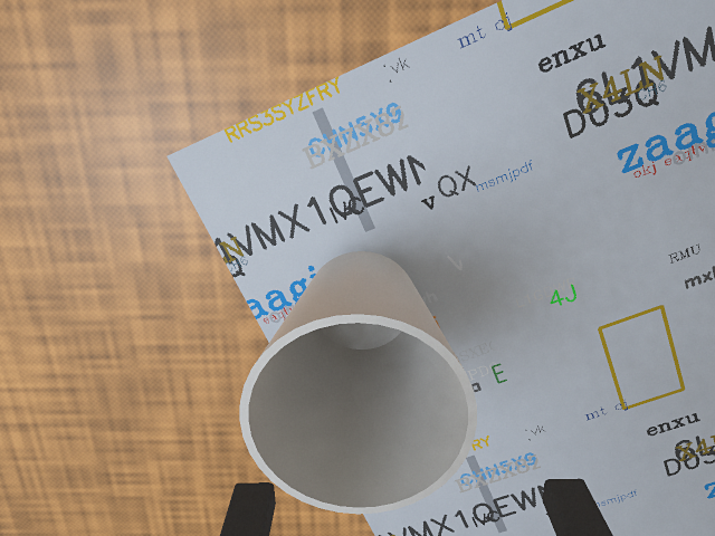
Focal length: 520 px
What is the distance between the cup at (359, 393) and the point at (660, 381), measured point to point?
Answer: 16.7 cm
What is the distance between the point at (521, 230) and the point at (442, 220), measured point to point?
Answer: 3.9 cm
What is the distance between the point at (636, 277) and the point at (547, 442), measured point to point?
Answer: 10.6 cm
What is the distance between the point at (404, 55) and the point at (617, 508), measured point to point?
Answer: 28.5 cm
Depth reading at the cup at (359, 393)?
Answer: 24.3 cm
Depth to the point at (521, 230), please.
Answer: 25.4 cm
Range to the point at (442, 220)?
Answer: 25.3 cm
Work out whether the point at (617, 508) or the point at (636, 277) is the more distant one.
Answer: the point at (617, 508)
